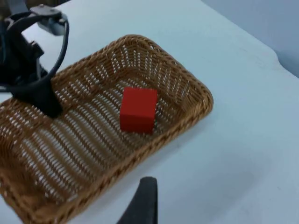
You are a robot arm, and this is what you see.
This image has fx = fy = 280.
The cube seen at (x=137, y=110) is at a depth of 49.7 centimetres.
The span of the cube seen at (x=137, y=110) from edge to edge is 6.2 centimetres.
